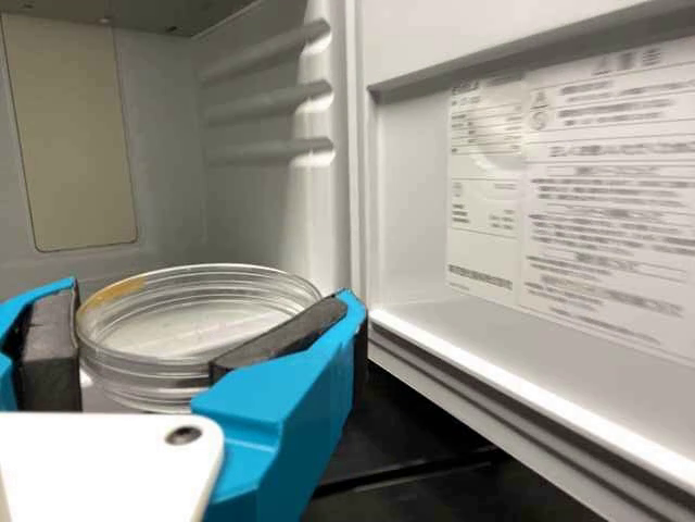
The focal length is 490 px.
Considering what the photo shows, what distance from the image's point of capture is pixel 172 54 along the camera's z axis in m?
0.584

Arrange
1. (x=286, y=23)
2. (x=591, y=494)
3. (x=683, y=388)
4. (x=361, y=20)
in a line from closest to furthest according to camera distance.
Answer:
(x=683, y=388) → (x=591, y=494) → (x=361, y=20) → (x=286, y=23)

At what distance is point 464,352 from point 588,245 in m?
0.114

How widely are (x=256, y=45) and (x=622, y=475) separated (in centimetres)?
45.4

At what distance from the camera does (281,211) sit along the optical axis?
1.622ft

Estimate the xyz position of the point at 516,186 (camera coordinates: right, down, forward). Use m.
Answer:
(0.085, -0.035, 0.239)

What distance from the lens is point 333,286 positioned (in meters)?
0.439

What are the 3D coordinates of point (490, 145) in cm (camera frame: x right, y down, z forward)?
(7.6, -5.8, 25.2)

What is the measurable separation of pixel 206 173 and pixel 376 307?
1.113 feet

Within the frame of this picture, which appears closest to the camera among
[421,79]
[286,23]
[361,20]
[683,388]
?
[683,388]

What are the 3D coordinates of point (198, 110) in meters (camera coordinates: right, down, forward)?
(-0.180, -0.183, 0.610)

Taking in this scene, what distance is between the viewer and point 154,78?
0.579 m

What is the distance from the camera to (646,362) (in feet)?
0.622

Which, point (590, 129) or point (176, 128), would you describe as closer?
point (590, 129)

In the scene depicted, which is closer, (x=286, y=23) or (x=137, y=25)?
(x=286, y=23)

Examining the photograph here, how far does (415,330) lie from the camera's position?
34.6 centimetres

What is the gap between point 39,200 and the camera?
1.766 feet

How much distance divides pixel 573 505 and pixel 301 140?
1.126 ft

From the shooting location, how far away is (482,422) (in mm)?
292

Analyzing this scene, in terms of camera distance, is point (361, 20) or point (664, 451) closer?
point (664, 451)

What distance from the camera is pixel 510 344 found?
0.259 metres

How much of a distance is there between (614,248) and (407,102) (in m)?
0.168

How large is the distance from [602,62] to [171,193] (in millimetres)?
533
